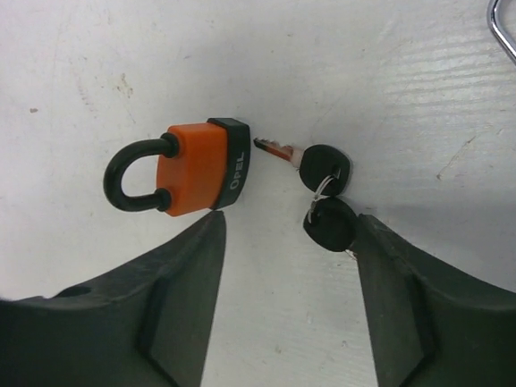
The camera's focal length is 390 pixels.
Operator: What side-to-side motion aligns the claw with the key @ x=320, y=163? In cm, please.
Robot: right by 1.3 cm
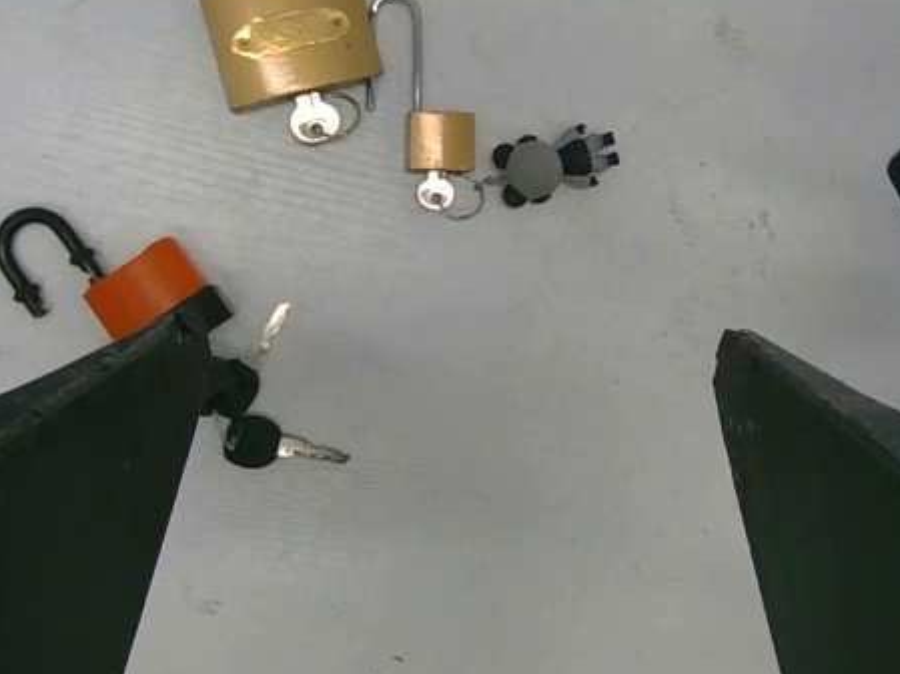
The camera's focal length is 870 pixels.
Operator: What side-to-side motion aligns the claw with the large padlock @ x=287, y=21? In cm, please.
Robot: left by 8.0 cm
